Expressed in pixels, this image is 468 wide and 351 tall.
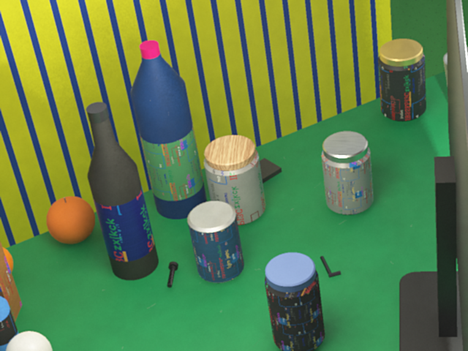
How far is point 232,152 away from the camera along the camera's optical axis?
1.68 meters

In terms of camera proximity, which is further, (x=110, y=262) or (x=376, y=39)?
(x=376, y=39)

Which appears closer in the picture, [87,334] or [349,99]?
[87,334]

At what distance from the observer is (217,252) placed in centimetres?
158.4

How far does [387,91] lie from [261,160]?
0.26m

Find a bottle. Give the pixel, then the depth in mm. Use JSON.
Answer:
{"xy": [167, 135], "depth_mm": 1666}

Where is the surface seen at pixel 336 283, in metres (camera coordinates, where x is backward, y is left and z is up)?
(-1.591, -0.155, -0.163)

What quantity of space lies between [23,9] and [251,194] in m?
0.58

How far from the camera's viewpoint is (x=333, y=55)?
2323mm

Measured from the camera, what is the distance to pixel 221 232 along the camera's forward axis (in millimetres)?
1564

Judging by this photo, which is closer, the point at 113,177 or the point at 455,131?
the point at 455,131

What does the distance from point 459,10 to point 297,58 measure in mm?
1113

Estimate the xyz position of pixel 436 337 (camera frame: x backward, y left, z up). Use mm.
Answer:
(-1462, -282, -225)

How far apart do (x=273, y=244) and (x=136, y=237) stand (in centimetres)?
22.4

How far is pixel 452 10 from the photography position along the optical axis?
1276 mm

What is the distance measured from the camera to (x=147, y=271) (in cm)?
165.8

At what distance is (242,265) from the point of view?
5.355ft

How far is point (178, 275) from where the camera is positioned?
165.4 centimetres
